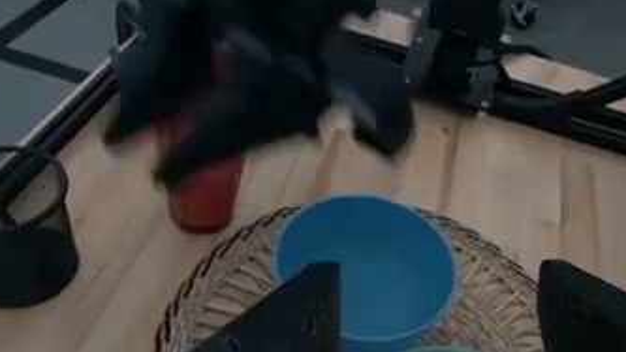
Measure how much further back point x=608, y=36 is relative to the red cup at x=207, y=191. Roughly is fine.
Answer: Around 225 centimeters, I think.
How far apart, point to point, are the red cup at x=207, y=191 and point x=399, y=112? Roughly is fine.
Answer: Around 33 centimeters.
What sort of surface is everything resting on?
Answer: Everything rests on a light wooden tabletop.
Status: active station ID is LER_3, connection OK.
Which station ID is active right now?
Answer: The active station ID is LER_3.
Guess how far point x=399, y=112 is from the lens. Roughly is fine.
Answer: Its depth is about 26 centimeters.
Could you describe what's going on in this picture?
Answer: A blue bowl sits on a round woven mat on a table, with a red cup behind it and a black mesh container at the left. A blurry dark mechanical shape hangs over the red cup, and two black gripper fingers reach in from the bottom of the view.
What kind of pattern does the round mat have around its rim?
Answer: A braided, woven pattern
